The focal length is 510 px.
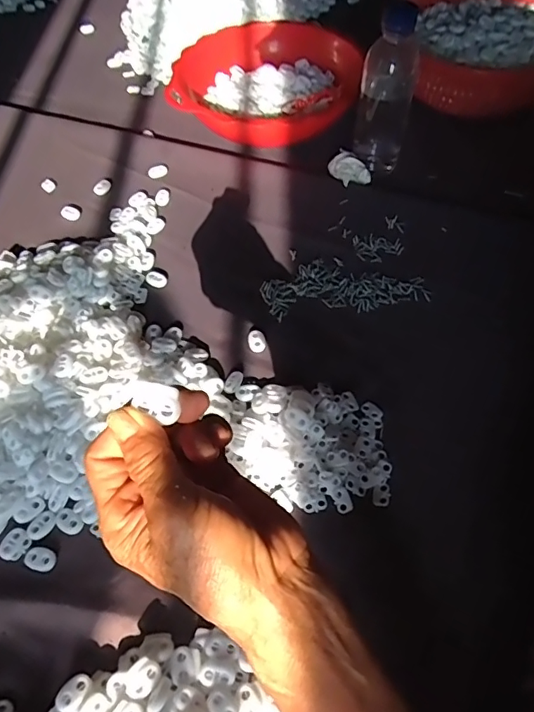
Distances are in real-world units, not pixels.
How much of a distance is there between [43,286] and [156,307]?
10.4 centimetres

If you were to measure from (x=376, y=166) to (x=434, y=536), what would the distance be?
44.8cm

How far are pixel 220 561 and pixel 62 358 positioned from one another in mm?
288

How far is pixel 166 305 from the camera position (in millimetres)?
504

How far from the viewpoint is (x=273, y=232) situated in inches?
21.82

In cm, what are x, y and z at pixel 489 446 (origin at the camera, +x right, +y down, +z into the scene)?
(18.8, 7.6, 43.2)

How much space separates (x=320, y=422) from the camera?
0.421m

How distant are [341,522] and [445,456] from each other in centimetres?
11.2

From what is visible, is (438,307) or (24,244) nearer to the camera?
(438,307)

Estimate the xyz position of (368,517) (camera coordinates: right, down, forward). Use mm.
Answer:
(76, 122, 384)

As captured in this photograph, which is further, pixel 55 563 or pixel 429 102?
pixel 429 102

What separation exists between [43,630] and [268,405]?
0.736 ft

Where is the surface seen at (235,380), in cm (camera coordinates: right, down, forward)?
(-2.8, 2.2, 44.6)

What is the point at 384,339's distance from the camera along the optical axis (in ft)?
1.554

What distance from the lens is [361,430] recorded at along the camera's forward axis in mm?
421

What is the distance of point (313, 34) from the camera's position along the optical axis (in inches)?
27.05

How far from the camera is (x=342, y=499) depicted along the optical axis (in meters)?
0.390

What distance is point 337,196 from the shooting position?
589 mm

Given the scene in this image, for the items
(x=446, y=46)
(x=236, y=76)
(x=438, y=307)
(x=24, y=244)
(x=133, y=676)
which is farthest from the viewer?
(x=236, y=76)

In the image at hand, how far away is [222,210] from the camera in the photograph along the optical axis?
0.575 metres

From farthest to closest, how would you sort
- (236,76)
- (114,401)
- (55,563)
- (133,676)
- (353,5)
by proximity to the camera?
(353,5)
(236,76)
(114,401)
(55,563)
(133,676)

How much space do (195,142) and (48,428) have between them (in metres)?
0.444
